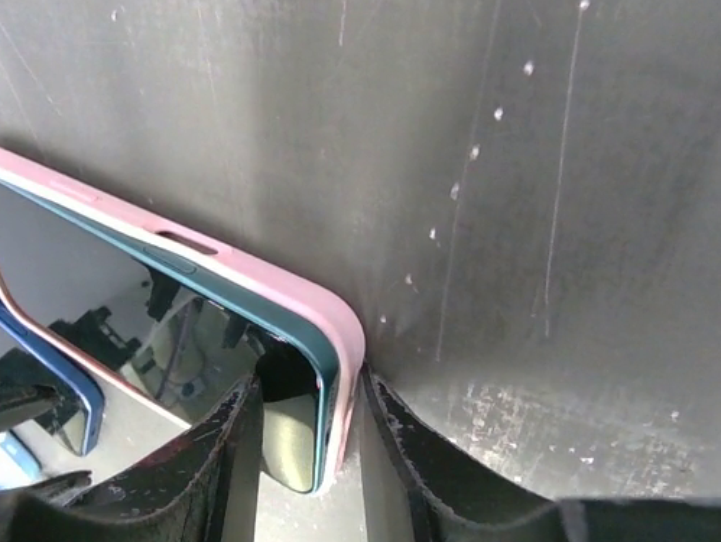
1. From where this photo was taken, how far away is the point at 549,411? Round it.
13 cm
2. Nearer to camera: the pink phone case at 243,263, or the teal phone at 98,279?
The pink phone case
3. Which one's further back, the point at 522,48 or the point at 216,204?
The point at 216,204
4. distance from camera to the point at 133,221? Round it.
15 cm
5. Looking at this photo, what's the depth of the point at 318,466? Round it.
16 cm
